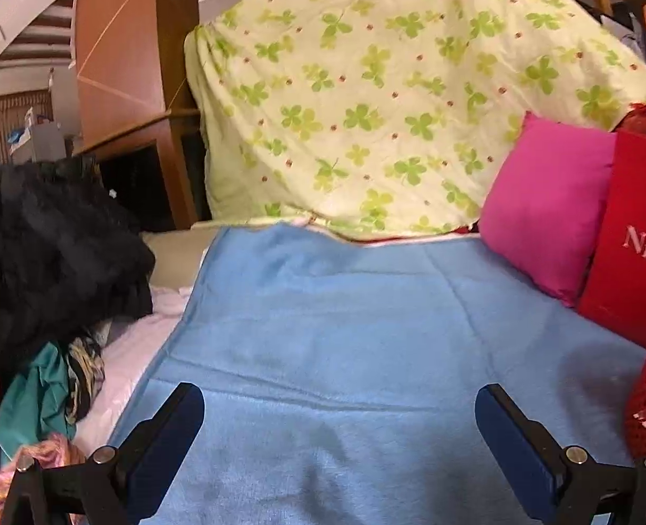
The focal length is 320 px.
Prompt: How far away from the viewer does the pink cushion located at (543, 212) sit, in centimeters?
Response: 49.7

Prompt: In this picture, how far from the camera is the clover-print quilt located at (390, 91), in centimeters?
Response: 92.8

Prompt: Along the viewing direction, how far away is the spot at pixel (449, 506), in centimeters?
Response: 21.9

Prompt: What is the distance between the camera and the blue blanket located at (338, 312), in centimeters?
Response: 54.9

